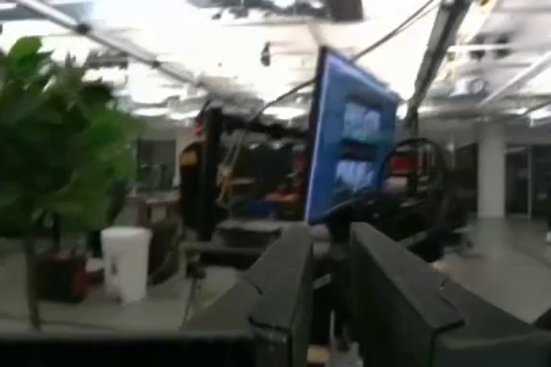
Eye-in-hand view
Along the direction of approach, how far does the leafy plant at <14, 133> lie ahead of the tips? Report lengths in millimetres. I'd say 249 mm.
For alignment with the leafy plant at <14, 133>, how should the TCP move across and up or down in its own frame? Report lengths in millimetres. It's 240 mm left and 43 mm down.
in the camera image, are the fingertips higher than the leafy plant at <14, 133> No.
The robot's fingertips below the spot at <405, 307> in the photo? No.
